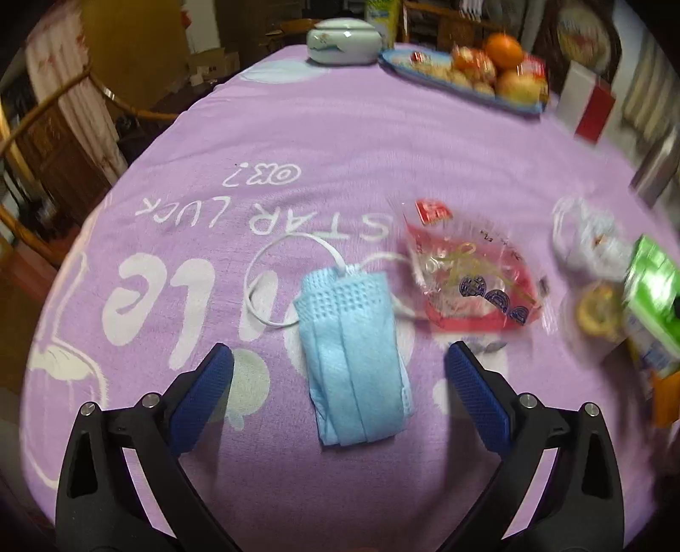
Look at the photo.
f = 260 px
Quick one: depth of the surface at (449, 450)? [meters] I'd say 0.088 m.
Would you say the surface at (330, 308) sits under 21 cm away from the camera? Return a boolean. True
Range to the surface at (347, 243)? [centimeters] It's about 14.5 cm away.
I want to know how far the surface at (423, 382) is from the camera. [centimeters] About 10.6 cm from the camera.
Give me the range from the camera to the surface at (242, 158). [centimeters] That's 19.1 cm.
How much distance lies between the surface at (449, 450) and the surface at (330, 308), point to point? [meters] They're about 0.084 m apart.
